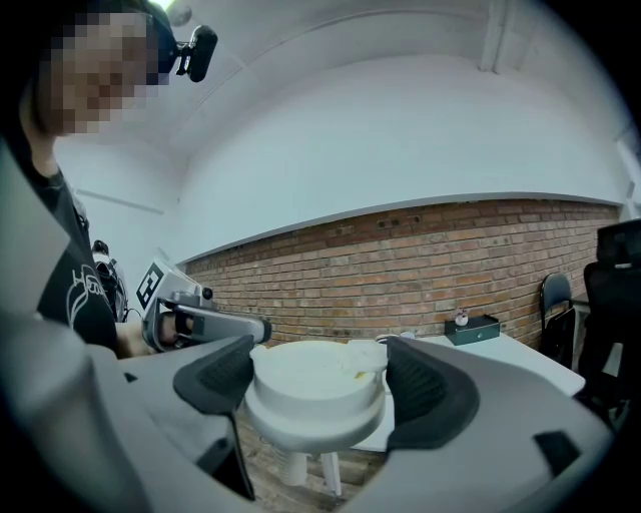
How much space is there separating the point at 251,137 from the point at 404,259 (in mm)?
1562

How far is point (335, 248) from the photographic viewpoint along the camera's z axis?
0.863 metres

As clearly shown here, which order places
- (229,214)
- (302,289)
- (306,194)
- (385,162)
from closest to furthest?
(385,162) < (306,194) < (302,289) < (229,214)

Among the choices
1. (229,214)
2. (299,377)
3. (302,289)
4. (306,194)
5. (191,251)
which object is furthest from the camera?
(191,251)

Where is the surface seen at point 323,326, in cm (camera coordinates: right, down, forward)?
(1.3, 38.2, 84.9)

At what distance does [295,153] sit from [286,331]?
1166 millimetres

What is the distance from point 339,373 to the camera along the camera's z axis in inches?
2.67

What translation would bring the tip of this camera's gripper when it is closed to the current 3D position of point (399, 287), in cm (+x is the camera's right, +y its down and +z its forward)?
(40.6, 7.9, 61.1)

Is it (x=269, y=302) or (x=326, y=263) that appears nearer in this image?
(x=326, y=263)

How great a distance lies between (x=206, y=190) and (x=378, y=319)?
187.3 centimetres

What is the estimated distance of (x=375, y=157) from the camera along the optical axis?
0.671m

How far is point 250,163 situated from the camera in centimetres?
102.1

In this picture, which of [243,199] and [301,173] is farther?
[243,199]

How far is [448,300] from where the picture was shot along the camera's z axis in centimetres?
61.5

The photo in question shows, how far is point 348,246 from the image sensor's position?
0.837 metres

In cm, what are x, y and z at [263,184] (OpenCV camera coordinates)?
(-38.8, -52.1, 93.5)

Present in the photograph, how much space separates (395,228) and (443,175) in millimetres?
359

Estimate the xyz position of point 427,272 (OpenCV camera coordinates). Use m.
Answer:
(0.534, 0.055, 0.670)

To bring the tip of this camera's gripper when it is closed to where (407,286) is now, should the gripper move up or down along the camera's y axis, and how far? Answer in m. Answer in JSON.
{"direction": "down", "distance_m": 0.073}

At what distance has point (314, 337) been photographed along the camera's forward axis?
2.822ft

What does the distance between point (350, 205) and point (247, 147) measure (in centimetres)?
113.2

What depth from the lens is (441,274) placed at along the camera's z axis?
64.2 cm

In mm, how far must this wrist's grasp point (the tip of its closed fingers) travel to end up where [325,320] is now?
797

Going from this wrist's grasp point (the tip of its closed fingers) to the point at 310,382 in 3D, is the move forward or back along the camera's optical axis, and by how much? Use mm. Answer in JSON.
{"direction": "back", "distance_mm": 43}

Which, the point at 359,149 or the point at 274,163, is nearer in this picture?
the point at 359,149

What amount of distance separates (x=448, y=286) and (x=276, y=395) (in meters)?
0.868

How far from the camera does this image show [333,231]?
0.876 meters
